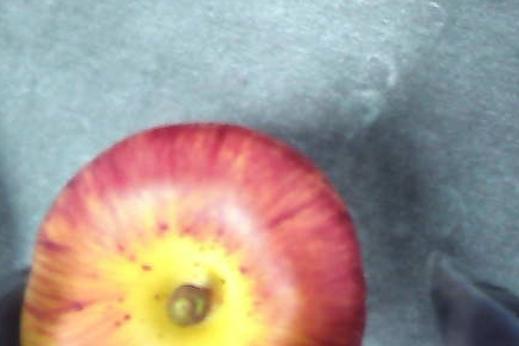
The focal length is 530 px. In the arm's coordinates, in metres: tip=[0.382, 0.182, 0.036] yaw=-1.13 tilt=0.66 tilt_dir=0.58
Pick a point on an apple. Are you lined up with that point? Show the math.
Apple: at (193, 292)
Going straight down, the gripper lands at: (248, 268)
Gap right in the picture ≈ -0.006 m
Gap up in the picture ≈ -0.007 m
Picture right, in the arm's axes = (cos(yaw), sin(yaw)) = (cos(-1.13), sin(-1.13)) = (0.427, -0.904)
Picture up, in the arm's axes = (-sin(yaw), cos(yaw)) = (0.904, 0.427)
Move = gap right × picture right + gap up × picture up = -0.006 × (0.427, -0.904) + (-0.007) × (0.904, 0.427) = (-0.009, 0.002) m
New position = tip + move = (0.382, 0.182) + (-0.009, 0.002) = (0.373, 0.184) m
Distance to move = √((-0.009)² + 0.002²) = 0.009 m
Lined up (within 0.02 m)? 0.009 < 0.02, so yes
